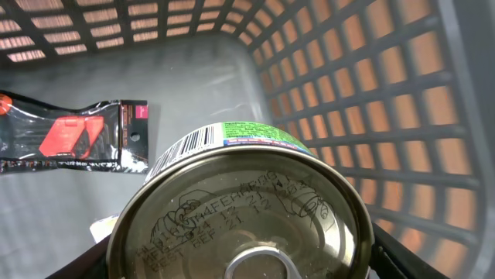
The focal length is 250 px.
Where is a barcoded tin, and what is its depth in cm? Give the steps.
Pixel: (243, 211)
Edges: (131, 200), (360, 200)
Apparent size = 360 - 131 = 229 px
Actual size ≈ 6.1 cm
Depth = focal length · actual size / apparent size = 250 · 6.1 / 229 = 6.7 cm
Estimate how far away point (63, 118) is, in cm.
24.9
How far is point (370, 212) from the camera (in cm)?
21.7
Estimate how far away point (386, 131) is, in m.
0.203
